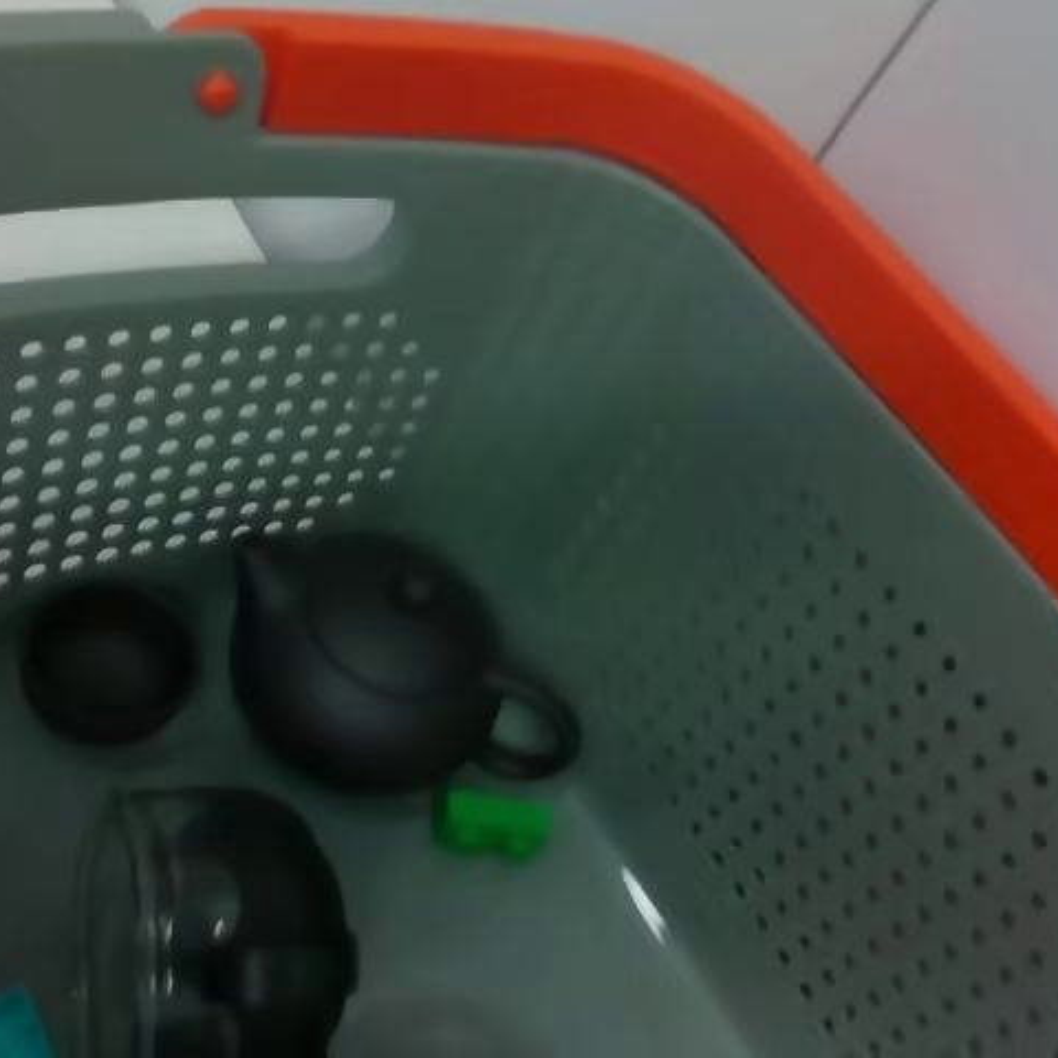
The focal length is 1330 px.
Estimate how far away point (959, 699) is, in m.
0.302
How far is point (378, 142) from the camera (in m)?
0.289
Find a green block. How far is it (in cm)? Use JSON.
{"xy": [494, 821], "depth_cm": 38.8}
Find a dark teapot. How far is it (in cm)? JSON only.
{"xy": [369, 662], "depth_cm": 35.7}
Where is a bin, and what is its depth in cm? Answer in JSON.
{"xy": [765, 662], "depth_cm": 34.4}
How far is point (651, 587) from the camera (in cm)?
37.1
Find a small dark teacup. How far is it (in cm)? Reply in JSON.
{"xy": [106, 657], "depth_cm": 36.4}
